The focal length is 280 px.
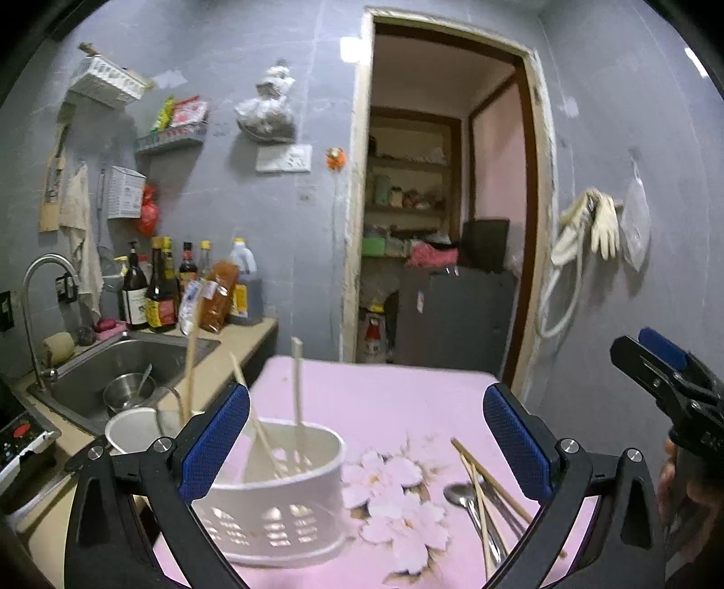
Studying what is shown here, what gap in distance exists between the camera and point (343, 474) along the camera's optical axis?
0.281 m

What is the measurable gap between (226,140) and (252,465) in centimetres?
92.9

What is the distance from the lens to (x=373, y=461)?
0.999 ft

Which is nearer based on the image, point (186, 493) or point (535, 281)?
point (186, 493)

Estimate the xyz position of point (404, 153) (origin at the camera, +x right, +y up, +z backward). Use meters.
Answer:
(0.327, 1.222, -1.987)

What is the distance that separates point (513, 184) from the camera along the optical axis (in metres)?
1.261

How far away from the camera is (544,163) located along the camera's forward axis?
0.800 m

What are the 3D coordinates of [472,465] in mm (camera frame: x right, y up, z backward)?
(137, -201, -288)

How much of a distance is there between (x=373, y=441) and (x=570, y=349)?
91.6cm

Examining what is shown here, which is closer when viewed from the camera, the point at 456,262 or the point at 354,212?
the point at 354,212

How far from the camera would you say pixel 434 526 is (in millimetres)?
206

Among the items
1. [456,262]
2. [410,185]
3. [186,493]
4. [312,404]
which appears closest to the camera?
[186,493]

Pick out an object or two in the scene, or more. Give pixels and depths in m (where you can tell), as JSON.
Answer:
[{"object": "white bowl", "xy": [136, 427]}, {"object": "pink flowered tablecloth", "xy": [376, 403], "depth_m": 0.431}, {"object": "tap", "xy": [25, 305]}, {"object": "white perforated utensil holder", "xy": [276, 494], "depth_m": 0.132}, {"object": "open doorway", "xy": [442, 204], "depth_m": 2.067}, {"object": "steel sink", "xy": [132, 368], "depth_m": 0.564}]

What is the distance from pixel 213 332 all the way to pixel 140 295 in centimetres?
26.2

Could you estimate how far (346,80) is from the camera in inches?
27.42

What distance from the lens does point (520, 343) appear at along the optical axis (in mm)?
1003

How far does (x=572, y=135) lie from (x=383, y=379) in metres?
1.169

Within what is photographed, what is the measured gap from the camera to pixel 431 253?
1883 millimetres
